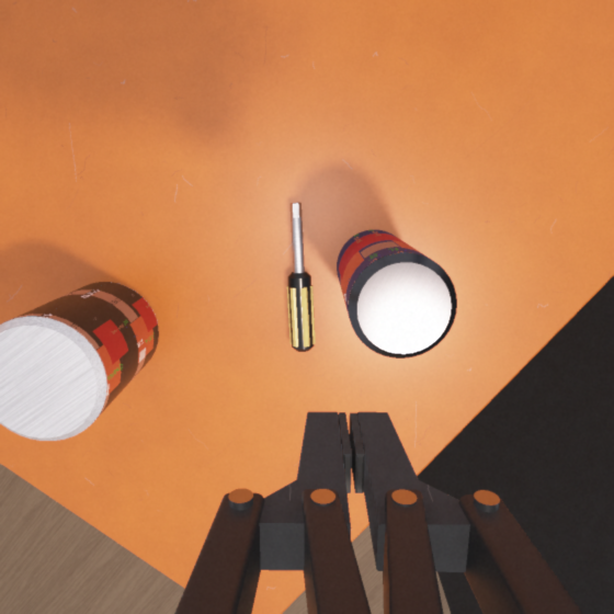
Measured from the camera, the can at x=395, y=295 is 24.8 centimetres away.
Along the camera's viewing axis, the screwdriver at x=299, y=290 is 36.7 centimetres out.
In the depth comparison of the spot at x=362, y=11 and the spot at x=69, y=318, the closer one is the spot at x=69, y=318.
In camera coordinates, the spot at x=398, y=71 has a depth of 34.9 centimetres.
In camera coordinates, the spot at x=348, y=365 has a depth of 39.8 centimetres.
The camera sees the spot at x=162, y=191 at a depth of 36.9 centimetres.
From the lens, the spot at x=469, y=205 is about 36.9 centimetres away.
The distance between the camera and the spot at x=602, y=32 comes out to 34.3 centimetres.
